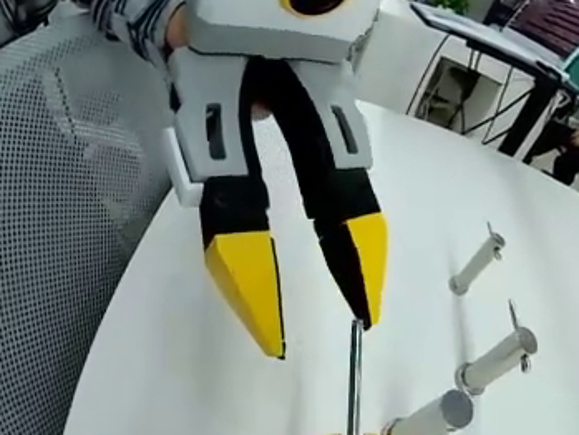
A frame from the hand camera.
Q: Please compute the straight-line distance between the spot at pixel [110, 339] and the spot at pixel [218, 45].
A) 17.8 cm
B) 30.7 cm
A: A
Q: Please compute the straight-line distance between the spot at pixel [201, 47] and the spot at pixel [309, 312].
A) 17.6 cm
B) 9.9 cm
C) 5.5 cm
A: A
Q: Please compute the straight-line distance between the spot at pixel [403, 394] and the spot at pixel [67, 210].
A) 80.6 cm
B) 55.5 cm
C) 26.3 cm
D) 38.2 cm
A: C
